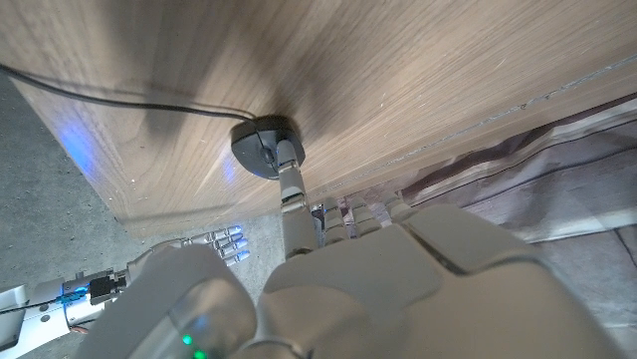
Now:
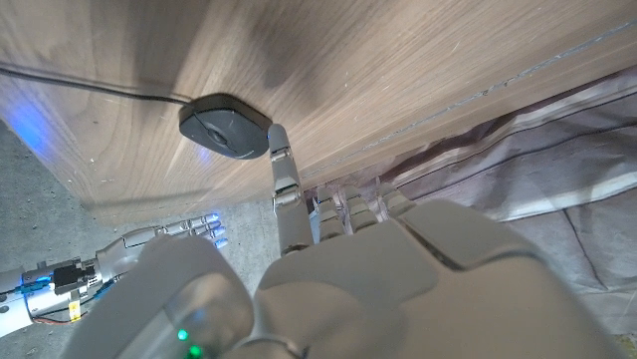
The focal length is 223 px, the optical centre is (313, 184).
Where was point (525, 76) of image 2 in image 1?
[569, 88]
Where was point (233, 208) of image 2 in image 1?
[253, 221]
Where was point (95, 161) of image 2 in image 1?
[135, 181]
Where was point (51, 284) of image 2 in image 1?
[87, 295]
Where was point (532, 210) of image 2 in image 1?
[578, 230]
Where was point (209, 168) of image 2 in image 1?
[237, 184]
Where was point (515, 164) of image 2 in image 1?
[554, 178]
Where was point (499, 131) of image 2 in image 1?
[534, 143]
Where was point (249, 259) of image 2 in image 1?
[268, 273]
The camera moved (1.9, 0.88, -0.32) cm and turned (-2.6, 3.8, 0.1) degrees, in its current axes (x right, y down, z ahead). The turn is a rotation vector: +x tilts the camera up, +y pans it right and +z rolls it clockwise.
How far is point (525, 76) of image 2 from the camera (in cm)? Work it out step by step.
Match in image 1: (569, 88)
Lens distortion: small, but non-square pixels can throw off triangulation
Estimated depth ≈ 30.1 cm
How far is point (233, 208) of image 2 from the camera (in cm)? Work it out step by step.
Match in image 1: (253, 221)
Lens distortion: small
With the camera's turn undone = (253, 221) rotated by (2.6, -3.8, -0.1) degrees = (237, 211)
Parallax in x = 237 - 233 = 4 px, too small to triangulate
Estimated depth ≈ 97.1 cm
